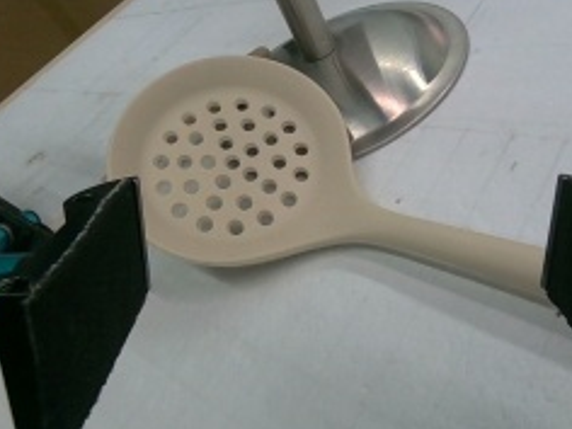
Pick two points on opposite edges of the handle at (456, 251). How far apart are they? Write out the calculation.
Real span: about 1.4 cm
Edges: (450, 271), (464, 229)
Span in pixels = sqrt((464 - 450)^2 + (271 - 229)^2) = 44 px
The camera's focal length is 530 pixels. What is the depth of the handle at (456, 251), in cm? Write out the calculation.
Depth = focal length * real span / span in pixels = 530 * 1.4 / 44 = 16.9 cm
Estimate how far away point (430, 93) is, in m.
0.235
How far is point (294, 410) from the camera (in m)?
0.162
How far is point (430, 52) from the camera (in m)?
0.253
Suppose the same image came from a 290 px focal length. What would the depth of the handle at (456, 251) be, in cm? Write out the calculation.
Depth = focal length * real span / span in pixels = 290 * 1.4 / 44 = 9.2 cm
